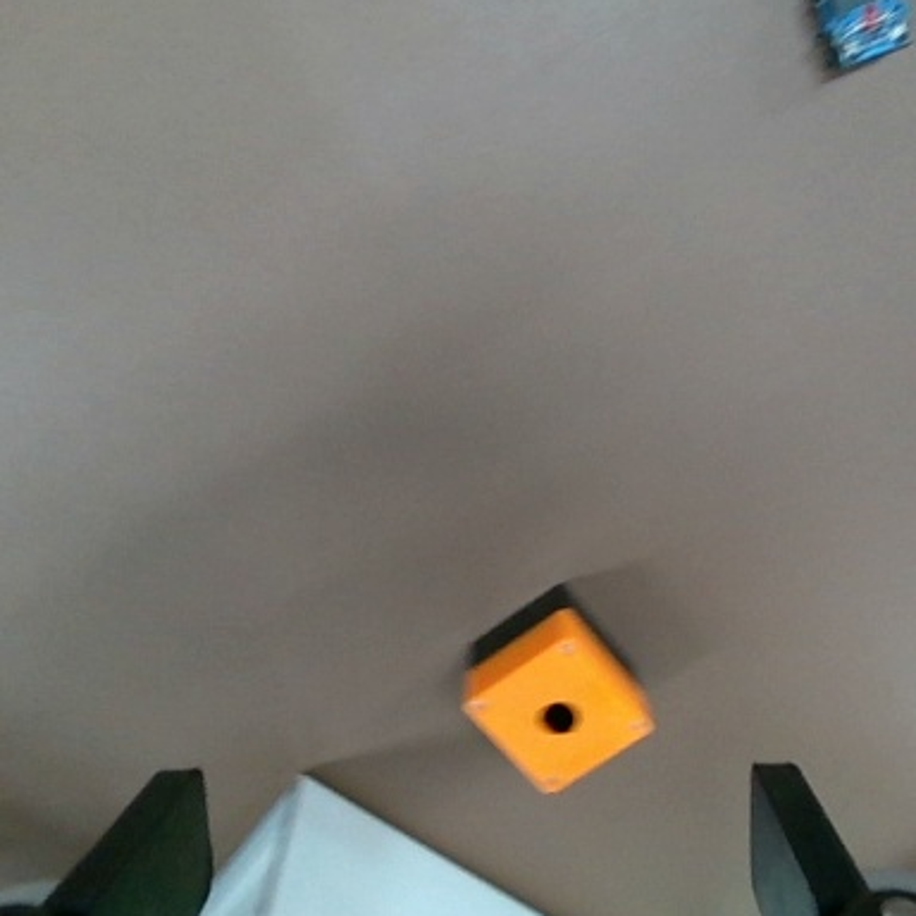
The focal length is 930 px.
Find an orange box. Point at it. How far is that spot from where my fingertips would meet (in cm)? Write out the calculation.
Where the fingertips would meet: at (479, 783), depth ≈ 16.4 cm
Orange box: at (552, 695), depth ≈ 49.8 cm
Forward = object depth - fingertip depth = 49.8 - 16.4 = 33.4 cm
Right of the fingertips ≈ 1.7 cm
Down from the fingertips ≈ 7.4 cm
Distance = sqrt(forward^2 + right^2 + down^2) = sqrt(33.4^2 + 1.7^2 + 7.4^2) = 34.3 cm
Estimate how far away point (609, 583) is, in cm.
54.6
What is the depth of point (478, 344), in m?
0.495
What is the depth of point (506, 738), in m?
0.507
